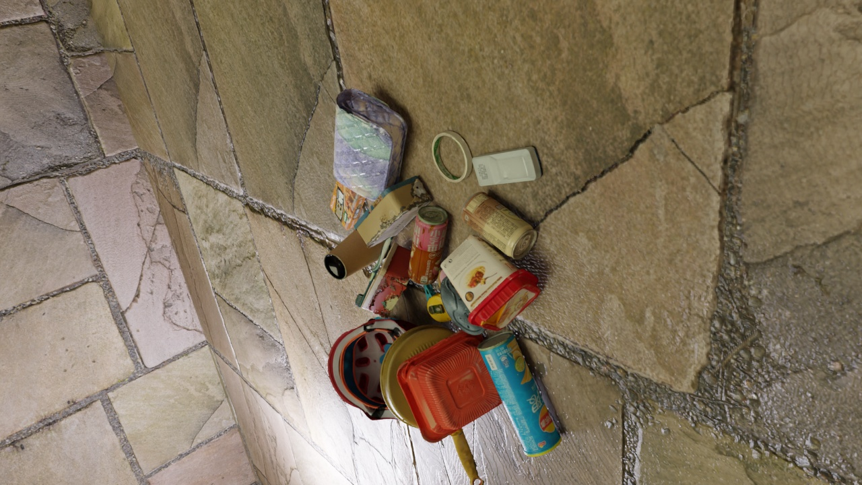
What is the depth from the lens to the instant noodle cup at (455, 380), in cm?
112.2
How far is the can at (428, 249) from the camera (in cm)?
113.5
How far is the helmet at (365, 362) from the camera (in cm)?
130.5
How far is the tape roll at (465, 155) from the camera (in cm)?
102.4
